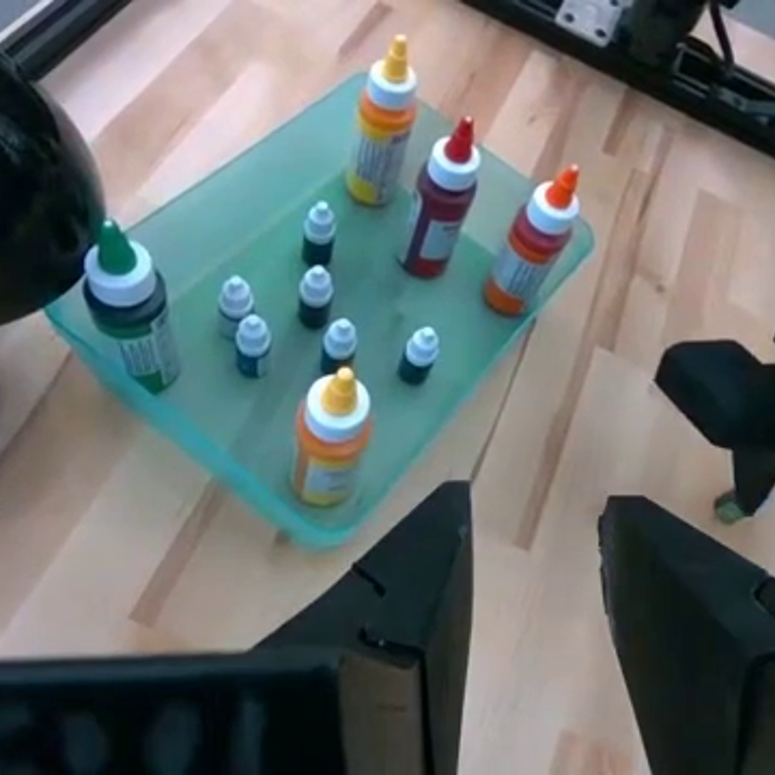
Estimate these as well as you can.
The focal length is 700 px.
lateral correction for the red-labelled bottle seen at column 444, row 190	left
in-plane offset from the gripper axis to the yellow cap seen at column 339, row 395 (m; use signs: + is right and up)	(-0.070, -0.045)
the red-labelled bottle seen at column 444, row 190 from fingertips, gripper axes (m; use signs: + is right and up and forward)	(-0.032, 0.029, 0.313)
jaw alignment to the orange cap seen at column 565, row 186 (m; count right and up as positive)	(0.034, 0.032)
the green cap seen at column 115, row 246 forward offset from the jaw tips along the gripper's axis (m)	0.198
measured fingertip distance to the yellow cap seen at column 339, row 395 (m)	0.196
